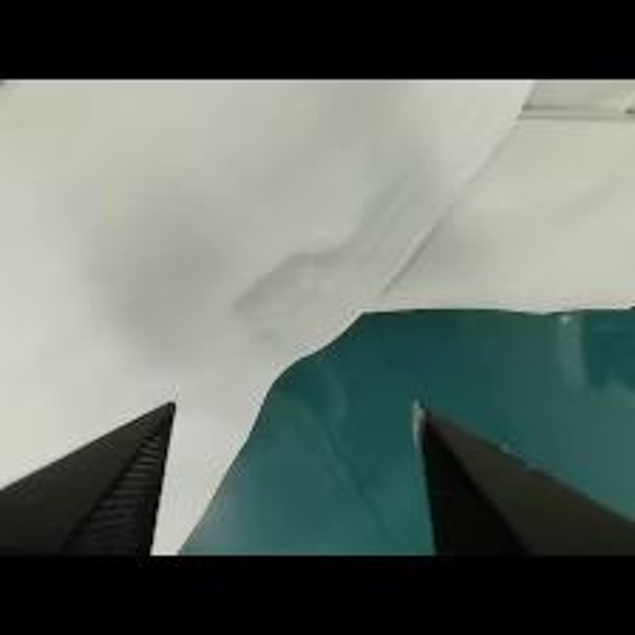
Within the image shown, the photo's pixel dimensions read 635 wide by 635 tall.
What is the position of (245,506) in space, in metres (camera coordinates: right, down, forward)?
(-0.022, 0.079, 0.301)

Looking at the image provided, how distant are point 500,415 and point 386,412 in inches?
2.18

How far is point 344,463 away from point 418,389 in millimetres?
47

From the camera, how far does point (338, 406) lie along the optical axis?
0.992 feet

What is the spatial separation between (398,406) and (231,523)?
0.091 m

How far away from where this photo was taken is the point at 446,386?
31.1 cm

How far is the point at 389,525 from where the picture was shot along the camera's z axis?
1.036 ft

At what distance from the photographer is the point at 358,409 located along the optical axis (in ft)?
0.999

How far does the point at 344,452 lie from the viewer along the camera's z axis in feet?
1.005

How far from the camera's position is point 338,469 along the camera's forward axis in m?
0.307

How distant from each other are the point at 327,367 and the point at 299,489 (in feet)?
0.186

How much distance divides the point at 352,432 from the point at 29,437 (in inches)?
5.35

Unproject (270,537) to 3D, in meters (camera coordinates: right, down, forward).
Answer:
(-0.011, 0.094, 0.306)

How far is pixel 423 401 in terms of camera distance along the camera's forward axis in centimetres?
31.0

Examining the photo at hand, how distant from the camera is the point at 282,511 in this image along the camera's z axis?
305 mm

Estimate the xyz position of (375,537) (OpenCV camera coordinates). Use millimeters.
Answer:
(37, 97, 315)

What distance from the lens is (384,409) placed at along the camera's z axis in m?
0.307

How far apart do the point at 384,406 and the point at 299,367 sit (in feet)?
0.144
